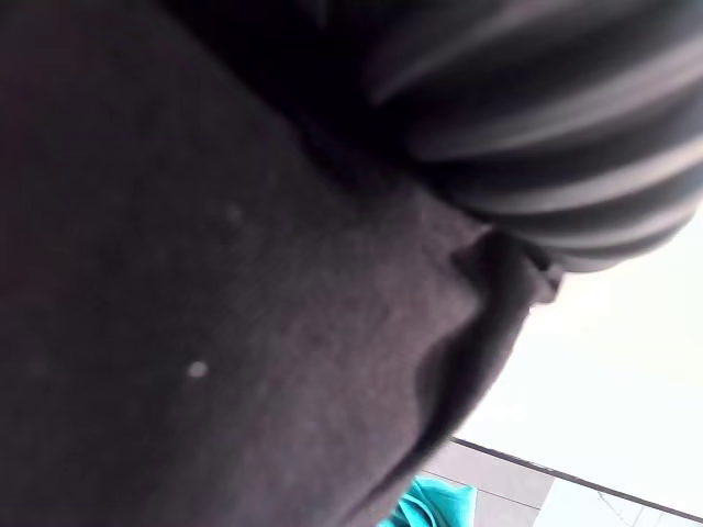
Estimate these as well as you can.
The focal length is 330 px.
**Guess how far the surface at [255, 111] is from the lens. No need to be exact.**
52 millimetres

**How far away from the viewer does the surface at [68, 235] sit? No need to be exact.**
45 millimetres

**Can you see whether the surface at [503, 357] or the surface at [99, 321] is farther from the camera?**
The surface at [503, 357]

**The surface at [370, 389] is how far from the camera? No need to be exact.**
63 millimetres

